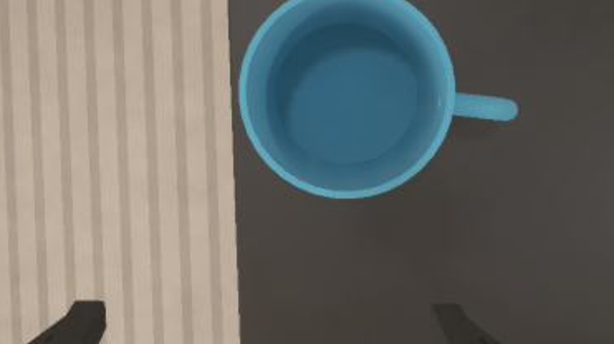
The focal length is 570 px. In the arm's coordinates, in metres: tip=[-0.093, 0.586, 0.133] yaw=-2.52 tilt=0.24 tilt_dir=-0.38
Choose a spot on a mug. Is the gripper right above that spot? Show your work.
Mug: pixel (351, 91)
Where the gripper would land: (311, 198)
Offset right in the picture: about 0.023 m
Offset up in the picture: about 0.065 m
Picture right, in the arm's axes = (cos(yaw), sin(yaw)) = (cos(-2.52), sin(-2.52)) = (-0.813, -0.582)
Picture up, in the arm's axes = (-sin(yaw), cos(yaw)) = (0.582, -0.813)
Move = offset right * picture right + offset up * picture up = 0.023 * (-0.813, -0.582) + 0.065 * (0.582, -0.813) = (0.019, -0.066) m
Target = tip + move = (-0.093, 0.586) + (0.019, -0.066) = (-0.074, 0.520) m
Distance to move = sqrt(0.019^2 + (-0.066)^2) = 0.069 m
Lined up (within 0.02 m)? 0.069 >= 0.02, so no
